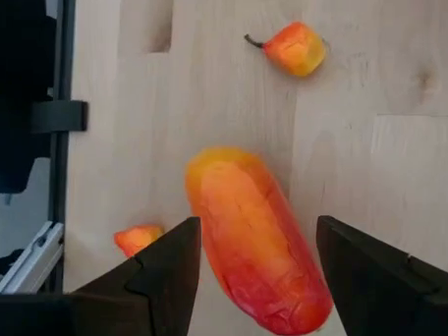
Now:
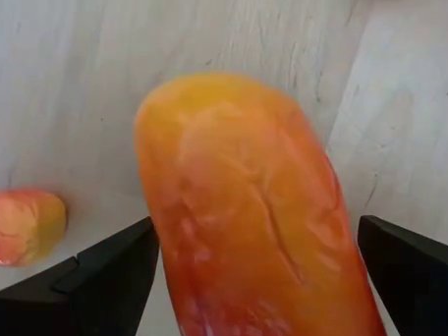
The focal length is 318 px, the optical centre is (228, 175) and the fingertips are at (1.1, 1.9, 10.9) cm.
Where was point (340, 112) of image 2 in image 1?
[293, 151]
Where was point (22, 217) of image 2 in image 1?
[144, 237]
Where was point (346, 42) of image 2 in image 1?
[288, 113]
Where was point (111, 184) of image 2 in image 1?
[183, 214]
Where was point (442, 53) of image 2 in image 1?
[341, 107]
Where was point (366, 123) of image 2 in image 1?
[309, 155]
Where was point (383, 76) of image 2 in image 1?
[312, 126]
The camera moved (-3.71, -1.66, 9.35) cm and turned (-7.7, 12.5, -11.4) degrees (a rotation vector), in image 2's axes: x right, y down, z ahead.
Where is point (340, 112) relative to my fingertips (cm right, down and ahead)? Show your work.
Same point in image 1: (293, 151)
Lens distortion: small
Corrected for the turn = (293, 151) rotated by (7.7, -12.5, 11.4) degrees = (231, 115)
Disparity in x = 231 - 340 = -109 px
Pixels from centre = 231 - 228 = 3 px
Depth = (focal length · move right - pixels from centre · move ahead) / disparity = (318 · (-3.71) - 3 · 9.35) / (-109) = (-1179.78 - 28.05) / (-109) = -1207.83 / (-109) = 11.1 cm
Right of the camera = (x - centre x) · depth / focal length = (340 - 228) · 11.1 / 318 = 3.9 cm
Down from the camera = (y - centre y) · depth / focal length = (112 - 175) · 11.1 / 318 = -2.2 cm
From the fingertips = (right, down, depth) - fingertips = (3.9, -2.2, 11.1) - (1.1, 1.9, 10.9) = (2.8, -4.1, 0.2) cm
Between the fingers? no
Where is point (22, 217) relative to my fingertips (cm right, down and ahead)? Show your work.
Same point in image 1: (144, 237)
Lens distortion: small
Corrected for the turn = (144, 237) rotated by (7.7, -12.5, 11.4) degrees = (59, 171)
Disparity in y = 171 - 217 = -46 px
Pixels from centre = 171 - 175 = -4 px
Depth = (focal length · move down - pixels from centre · move ahead) / disparity = (318 · (-1.66) - (-4) · 9.35) / (-46) = (-527.88 - (-37.4)) / (-46) = -490.48 / (-46) = 10.7 cm
Right of the camera = (x - centre x) · depth / focal length = (22 - 228) · 10.7 / 318 = -6.9 cm
Down from the camera = (y - centre y) · depth / focal length = (217 - 175) · 10.7 / 318 = 1.4 cm
From the fingertips = (right, down, depth) - fingertips = (-6.9, 1.4, 10.7) - (1.1, 1.9, 10.9) = (-8.0, -0.5, -0.2) cm
Between the fingers? no
